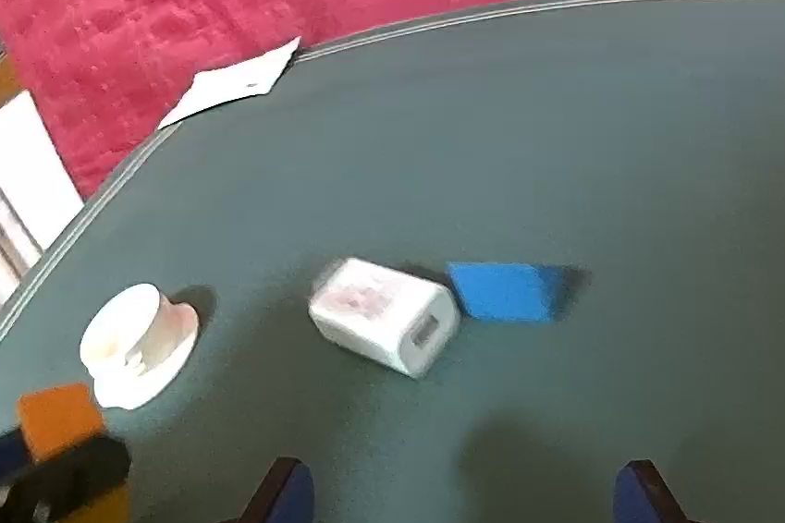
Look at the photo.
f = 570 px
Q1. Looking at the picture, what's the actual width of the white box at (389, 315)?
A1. around 3.0 centimeters

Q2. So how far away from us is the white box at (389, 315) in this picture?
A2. around 18.2 centimeters

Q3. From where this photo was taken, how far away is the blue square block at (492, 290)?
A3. around 18.6 centimeters

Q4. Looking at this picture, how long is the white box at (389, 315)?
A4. around 5.1 centimeters

